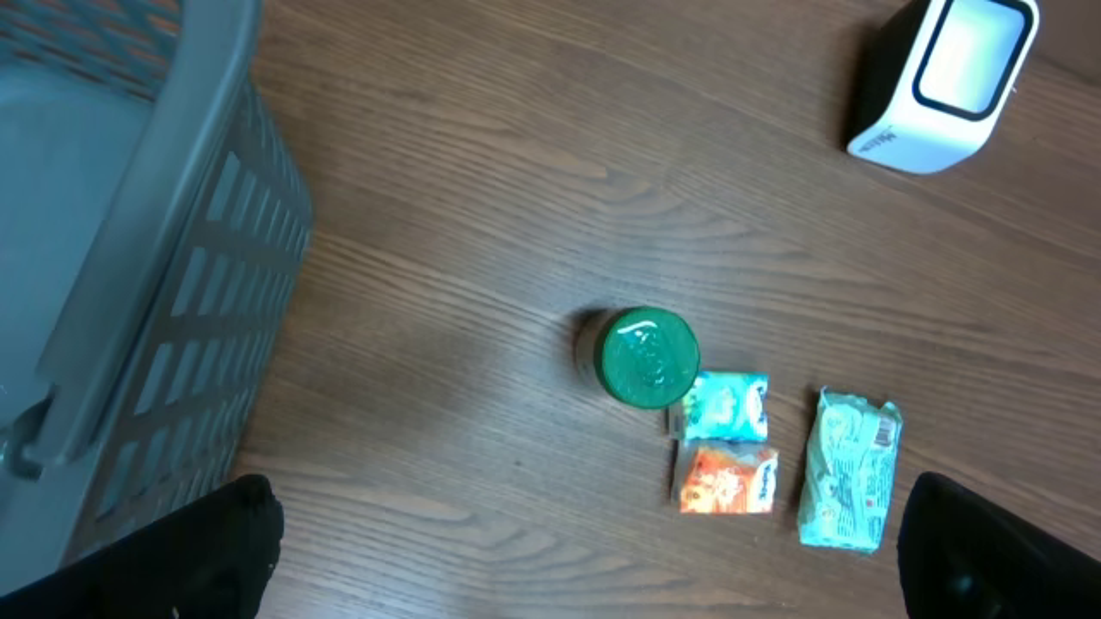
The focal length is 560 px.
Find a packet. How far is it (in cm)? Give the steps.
Location: (857, 429)
Edges: (837, 548), (860, 398)
Size in the image = sqrt((860 - 837)^2 + (548 - 398)^2) = 152 px
Physical size: about 11.9 cm
Distance = focal length * physical size / size in the image = 560 * 11.9 / 152 = 43.8 cm
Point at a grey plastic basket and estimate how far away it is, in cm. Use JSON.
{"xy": [159, 220], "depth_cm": 13.4}
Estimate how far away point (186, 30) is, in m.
0.14
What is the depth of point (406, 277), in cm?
41.6
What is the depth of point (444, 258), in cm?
42.0
